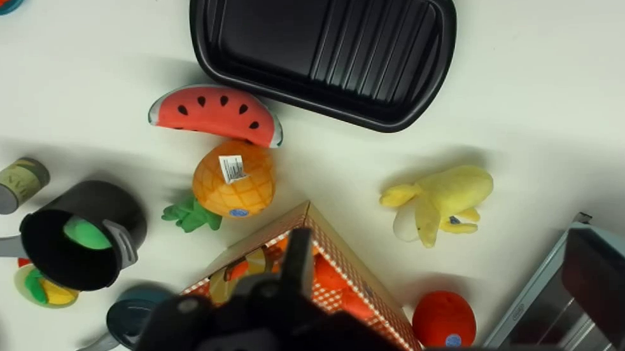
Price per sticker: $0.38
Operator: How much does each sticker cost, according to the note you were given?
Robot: $0.38
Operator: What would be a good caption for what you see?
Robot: Plush fruit and cookware on a white surface
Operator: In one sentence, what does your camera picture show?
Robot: It shows soft toy fruit, a black ridged tray, a dark pot and an open patterned box spread over a white surface.
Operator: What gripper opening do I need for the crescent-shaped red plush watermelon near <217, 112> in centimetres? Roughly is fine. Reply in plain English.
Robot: Somewhere near 5 cm.
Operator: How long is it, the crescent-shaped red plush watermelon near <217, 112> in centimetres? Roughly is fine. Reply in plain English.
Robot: around 12 cm
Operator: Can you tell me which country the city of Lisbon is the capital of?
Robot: Lisbon is the capital of Portugal.
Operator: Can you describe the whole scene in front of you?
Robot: I'm looking down at a white surface scattered with plush fruit and toy-like kitchen items. There is a watermelon slice, a pineapple, a yellow peeled banana and a round red plush, along with a black ridged tray and a small dark pot. An open box with orange and red things inside sits near the bottom, partly hidden by a dark shape that looks like part of my gripper.
